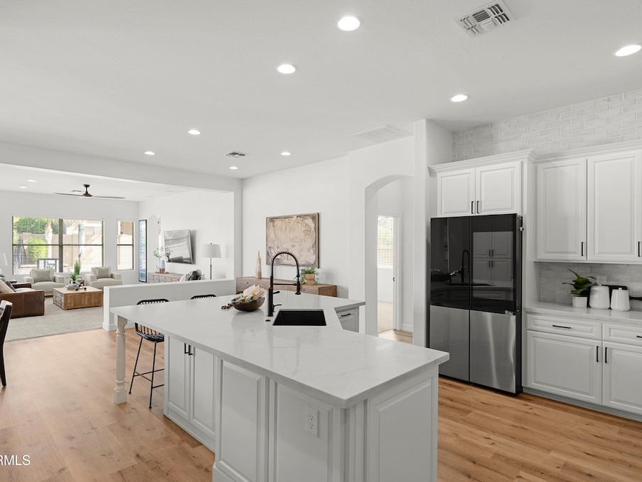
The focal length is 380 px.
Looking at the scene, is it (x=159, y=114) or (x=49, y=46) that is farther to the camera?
(x=159, y=114)

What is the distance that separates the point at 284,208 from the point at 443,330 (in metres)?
3.94

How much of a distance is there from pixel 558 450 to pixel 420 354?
1.62 m

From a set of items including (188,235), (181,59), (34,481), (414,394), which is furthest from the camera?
(188,235)

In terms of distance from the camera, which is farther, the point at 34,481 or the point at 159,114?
the point at 159,114

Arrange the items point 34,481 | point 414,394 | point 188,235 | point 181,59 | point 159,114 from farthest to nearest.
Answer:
point 188,235, point 159,114, point 181,59, point 34,481, point 414,394

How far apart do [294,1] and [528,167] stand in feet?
8.84

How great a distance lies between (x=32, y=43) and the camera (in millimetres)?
2559

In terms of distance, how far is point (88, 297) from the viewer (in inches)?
322

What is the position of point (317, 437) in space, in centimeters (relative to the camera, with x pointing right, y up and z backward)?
(-2, -83, -161)

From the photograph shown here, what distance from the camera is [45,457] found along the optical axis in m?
2.48

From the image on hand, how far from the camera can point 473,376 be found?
3860 mm

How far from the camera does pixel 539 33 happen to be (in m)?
2.54

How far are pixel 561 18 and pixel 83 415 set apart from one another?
449cm

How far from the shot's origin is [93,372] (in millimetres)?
4098

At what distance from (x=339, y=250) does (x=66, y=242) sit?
29.3 ft

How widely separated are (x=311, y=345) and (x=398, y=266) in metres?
4.51

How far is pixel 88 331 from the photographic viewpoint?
6060mm

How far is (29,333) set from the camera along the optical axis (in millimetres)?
5938

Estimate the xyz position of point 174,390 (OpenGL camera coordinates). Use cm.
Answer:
(-116, -118, -296)

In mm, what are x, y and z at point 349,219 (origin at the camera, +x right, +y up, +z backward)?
(421, 323, -5703)

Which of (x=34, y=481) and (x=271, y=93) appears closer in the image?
(x=34, y=481)

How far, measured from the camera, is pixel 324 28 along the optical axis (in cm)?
243
